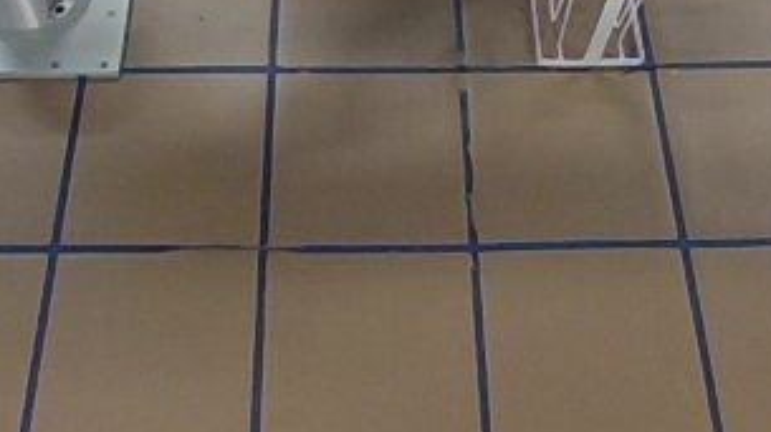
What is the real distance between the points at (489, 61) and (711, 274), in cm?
36.5
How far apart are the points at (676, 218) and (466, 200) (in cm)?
24.2
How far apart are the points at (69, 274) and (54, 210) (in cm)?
8.3
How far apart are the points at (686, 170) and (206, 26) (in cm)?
62.7
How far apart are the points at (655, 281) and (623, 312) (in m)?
0.053
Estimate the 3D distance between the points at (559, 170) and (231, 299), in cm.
41.3
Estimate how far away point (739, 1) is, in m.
1.230
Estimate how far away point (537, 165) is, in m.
1.115
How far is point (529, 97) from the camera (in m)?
1.163
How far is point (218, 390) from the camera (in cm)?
98.7
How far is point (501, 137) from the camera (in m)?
1.134
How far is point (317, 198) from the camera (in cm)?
109.6
